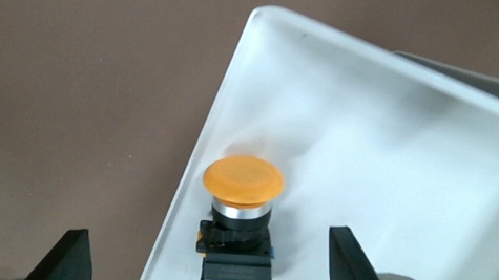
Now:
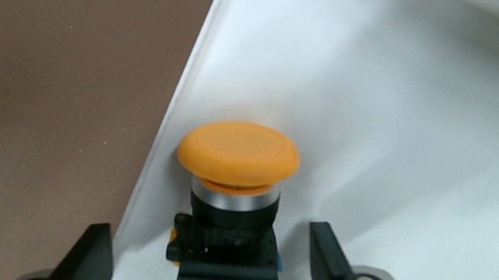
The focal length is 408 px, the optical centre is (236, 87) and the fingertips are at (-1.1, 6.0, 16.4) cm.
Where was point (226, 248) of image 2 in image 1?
[236, 243]
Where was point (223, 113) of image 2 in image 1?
[232, 151]
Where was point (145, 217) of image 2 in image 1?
[179, 223]
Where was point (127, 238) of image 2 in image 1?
[166, 237]
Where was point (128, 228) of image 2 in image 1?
[167, 230]
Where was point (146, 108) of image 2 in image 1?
[164, 126]
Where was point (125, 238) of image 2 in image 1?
[164, 237]
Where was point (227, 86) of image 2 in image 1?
[235, 132]
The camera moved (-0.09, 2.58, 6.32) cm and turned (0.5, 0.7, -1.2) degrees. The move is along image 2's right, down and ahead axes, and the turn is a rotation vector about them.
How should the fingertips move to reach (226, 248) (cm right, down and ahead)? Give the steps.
Same point in image 1: (236, 243)
Lens distortion: small
With the camera's turn undone = (236, 243) rotated by (-0.5, -0.7, 1.2) degrees = (228, 247)
Parallax in x = 228 - 226 = 2 px, too small to triangulate
Depth: about 13.0 cm
Right of the camera = (x - centre x) * depth / focal length = (226 - 236) * 13.0 / 408 = -0.3 cm
Down from the camera = (y - centre y) * depth / focal length = (248 - 87) * 13.0 / 408 = 5.1 cm
Offset = (right, down, depth) - fingertips = (-0.3, 5.1, 13.0) - (-1.1, 6.0, 16.4) = (0.8, -0.9, -3.4) cm
Would closing now pinch that exact spot? maybe
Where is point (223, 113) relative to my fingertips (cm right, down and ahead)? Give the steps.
Same point in image 1: (232, 151)
Lens distortion: small
With the camera's turn undone = (232, 151) rotated by (-0.5, -0.7, 1.2) degrees = (226, 155)
Parallax in y = 155 - 113 = 42 px
Pixels from centre = 155 - 87 = 68 px
Depth = (focal length * move down - pixels from centre * move ahead) / parallax = (408 * 2.58 - 68 * 6.32) / 42 = (1052.64 - 429.76) / 42 = 622.88 / 42 = 14.8 cm
Right of the camera = (x - centre x) * depth / focal length = (223 - 236) * 14.8 / 408 = -0.5 cm
Down from the camera = (y - centre y) * depth / focal length = (113 - 87) * 14.8 / 408 = 0.9 cm
Offset = (right, down, depth) - fingertips = (-0.5, 0.9, 14.8) - (-1.1, 6.0, 16.4) = (0.6, -5.1, -1.6) cm
Would closing now pinch that exact spot? no
